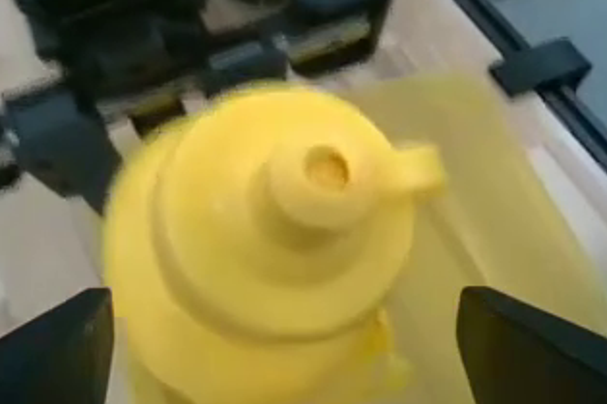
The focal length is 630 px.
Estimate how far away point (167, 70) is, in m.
0.215
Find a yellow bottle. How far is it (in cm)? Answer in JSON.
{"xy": [260, 219], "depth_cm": 10.1}
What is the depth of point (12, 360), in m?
0.077
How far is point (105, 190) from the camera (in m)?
0.213
